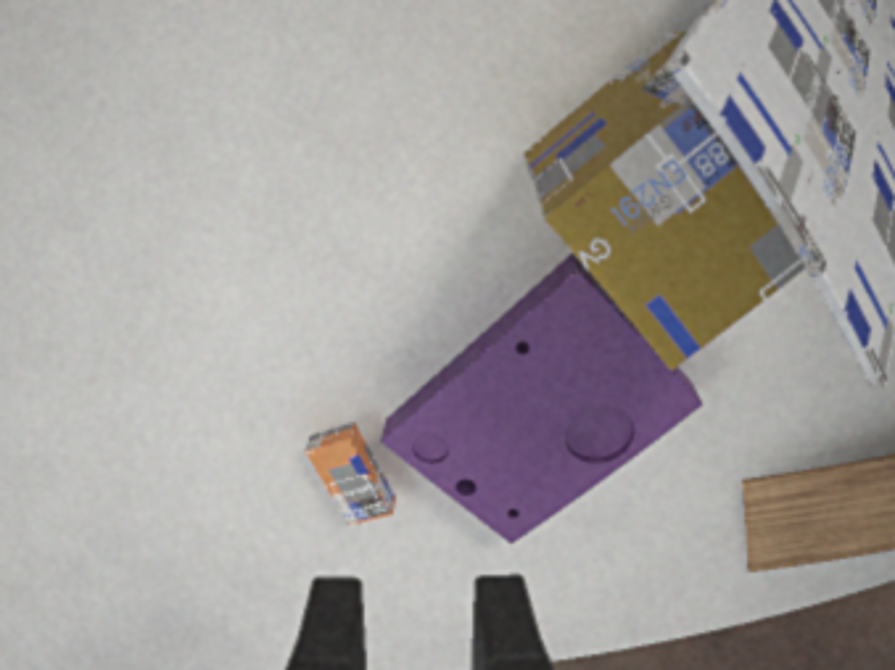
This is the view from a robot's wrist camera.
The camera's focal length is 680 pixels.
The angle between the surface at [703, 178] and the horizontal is 0 degrees.
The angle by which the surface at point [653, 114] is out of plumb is 1 degree.
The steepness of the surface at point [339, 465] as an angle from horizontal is 0 degrees.
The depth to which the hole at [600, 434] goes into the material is 0.5 cm.
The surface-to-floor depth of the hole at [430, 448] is 0.3 cm.
